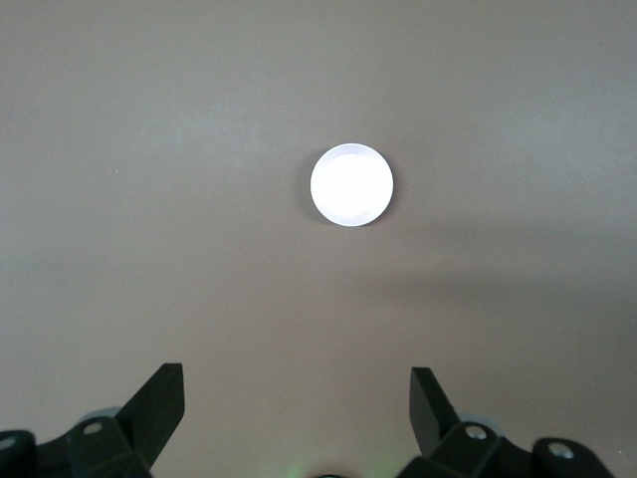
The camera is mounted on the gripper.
[request] What depth does the camera see point (334, 185) at? I need it in meters. Just the number.
[reply] 0.608
[request] Please tell me the depth of point (543, 113) as seen from the camera. I need it in meters. Just the number.
[reply] 0.565
[request] Tell me the distance between point (329, 377) and point (58, 156). I need it in meters. Just the number.
[reply] 0.586
[request] Quick one: depth of point (58, 156)? I need it in meters. Just the number.
[reply] 0.632
[request] Are the camera and point (367, 194) separated by more than 0.2 m?
[reply] Yep
[request] What depth does the camera see point (329, 377) at? I need it in meters. Just the number.
[reply] 0.663
[request] Give me the range from the camera to point (156, 62). I need it in meters. Just the number.
[reply] 0.595
